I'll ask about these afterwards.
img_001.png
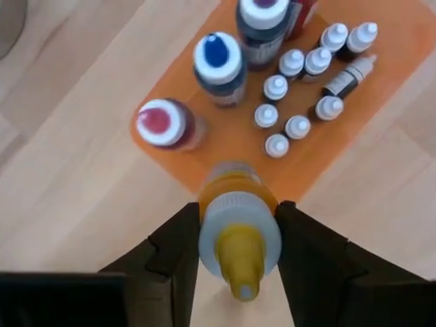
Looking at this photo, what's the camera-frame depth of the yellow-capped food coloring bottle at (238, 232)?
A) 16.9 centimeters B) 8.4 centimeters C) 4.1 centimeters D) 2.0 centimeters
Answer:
B)
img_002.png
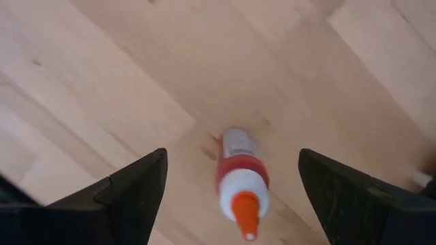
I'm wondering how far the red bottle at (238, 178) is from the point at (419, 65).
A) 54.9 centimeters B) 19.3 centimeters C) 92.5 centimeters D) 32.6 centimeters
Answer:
B)
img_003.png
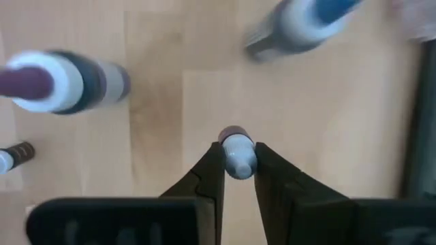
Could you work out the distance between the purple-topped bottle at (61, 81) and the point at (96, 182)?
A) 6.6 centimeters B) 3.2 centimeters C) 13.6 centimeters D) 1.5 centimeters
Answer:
C)
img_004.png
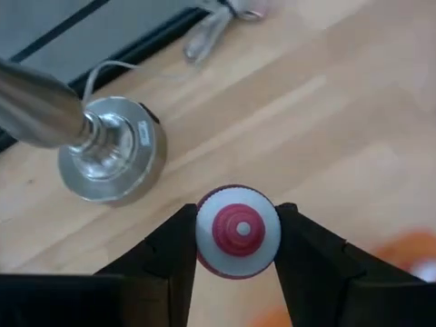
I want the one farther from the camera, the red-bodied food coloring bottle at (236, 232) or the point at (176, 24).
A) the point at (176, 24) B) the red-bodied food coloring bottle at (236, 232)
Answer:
A)
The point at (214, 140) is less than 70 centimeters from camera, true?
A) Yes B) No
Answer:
A)
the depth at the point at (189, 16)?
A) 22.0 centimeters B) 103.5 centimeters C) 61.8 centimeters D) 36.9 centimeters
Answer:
D)
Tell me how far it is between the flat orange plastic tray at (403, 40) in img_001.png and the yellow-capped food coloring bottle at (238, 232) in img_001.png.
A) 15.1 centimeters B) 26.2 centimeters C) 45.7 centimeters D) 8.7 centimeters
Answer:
B)
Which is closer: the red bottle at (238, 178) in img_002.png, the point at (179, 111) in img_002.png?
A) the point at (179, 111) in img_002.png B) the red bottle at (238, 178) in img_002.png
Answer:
B)
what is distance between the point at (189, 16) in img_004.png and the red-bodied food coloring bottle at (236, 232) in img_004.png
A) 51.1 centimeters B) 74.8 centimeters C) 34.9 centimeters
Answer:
C)
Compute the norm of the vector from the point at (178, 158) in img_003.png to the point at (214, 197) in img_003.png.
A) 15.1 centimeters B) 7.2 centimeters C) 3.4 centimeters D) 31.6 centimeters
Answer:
A)
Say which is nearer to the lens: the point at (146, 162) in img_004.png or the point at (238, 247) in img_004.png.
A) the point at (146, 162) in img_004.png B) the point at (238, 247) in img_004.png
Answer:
B)
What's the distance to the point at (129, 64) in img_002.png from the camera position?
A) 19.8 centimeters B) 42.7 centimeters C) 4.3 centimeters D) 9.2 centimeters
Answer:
A)
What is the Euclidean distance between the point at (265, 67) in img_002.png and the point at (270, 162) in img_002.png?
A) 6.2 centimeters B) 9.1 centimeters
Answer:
B)
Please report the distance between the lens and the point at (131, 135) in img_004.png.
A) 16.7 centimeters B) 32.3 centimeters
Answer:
B)
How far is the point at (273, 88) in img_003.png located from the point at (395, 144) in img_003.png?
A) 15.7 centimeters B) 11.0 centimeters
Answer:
A)
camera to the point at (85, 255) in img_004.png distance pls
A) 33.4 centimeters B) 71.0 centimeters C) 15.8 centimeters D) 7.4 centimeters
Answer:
A)
